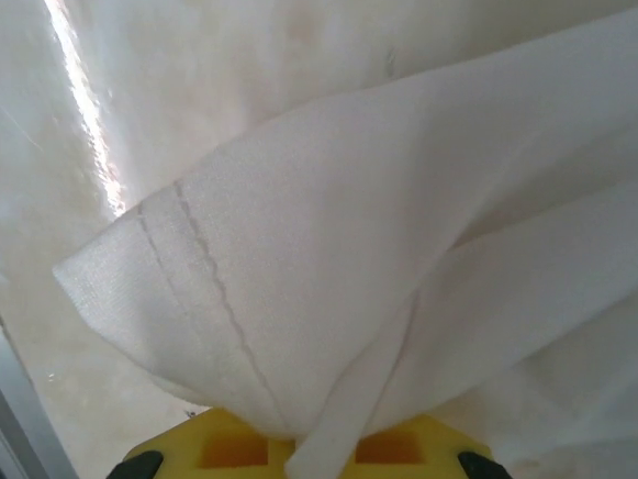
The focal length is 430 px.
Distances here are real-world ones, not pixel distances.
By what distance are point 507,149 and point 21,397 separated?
168 mm

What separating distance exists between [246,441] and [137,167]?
77mm

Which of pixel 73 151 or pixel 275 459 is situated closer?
pixel 275 459

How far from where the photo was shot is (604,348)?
0.518 ft

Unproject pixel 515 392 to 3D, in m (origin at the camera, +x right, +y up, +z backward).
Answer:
(0.072, -0.056, -0.158)

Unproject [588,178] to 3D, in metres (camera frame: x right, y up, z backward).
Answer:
(0.078, 0.018, -0.126)

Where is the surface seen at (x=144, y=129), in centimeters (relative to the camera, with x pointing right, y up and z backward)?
(-4.5, 2.9, -11.0)

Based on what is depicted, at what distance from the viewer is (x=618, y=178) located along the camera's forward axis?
0.417ft

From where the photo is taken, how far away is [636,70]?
0.113m

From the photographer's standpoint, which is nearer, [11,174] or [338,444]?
[338,444]

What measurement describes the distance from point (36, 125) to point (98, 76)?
0.82 inches

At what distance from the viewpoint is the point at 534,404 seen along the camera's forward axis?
0.162 metres

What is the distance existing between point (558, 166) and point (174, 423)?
148 millimetres

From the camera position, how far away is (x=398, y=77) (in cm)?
11.2

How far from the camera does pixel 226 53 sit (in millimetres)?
105

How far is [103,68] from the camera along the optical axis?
10.4 cm

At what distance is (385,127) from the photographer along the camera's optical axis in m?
0.110

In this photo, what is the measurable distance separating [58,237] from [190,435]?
0.264 feet

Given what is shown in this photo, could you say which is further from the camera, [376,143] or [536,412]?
[536,412]

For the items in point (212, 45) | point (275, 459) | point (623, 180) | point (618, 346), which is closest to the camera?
point (275, 459)

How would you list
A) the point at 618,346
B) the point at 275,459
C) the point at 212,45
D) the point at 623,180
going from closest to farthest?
the point at 275,459 → the point at 212,45 → the point at 623,180 → the point at 618,346

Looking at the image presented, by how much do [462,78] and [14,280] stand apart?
0.451ft

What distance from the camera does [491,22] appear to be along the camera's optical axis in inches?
4.30
